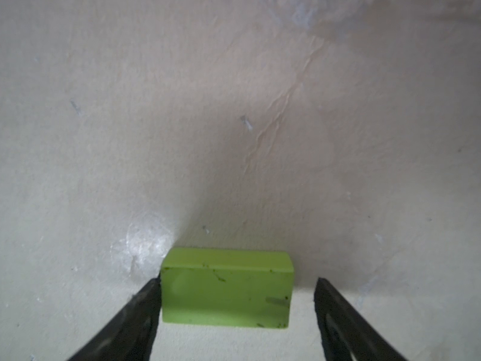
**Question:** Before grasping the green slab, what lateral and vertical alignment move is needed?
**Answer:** left 0.6cm and up 0.5cm

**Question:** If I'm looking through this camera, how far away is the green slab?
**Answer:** approximately 9.2cm

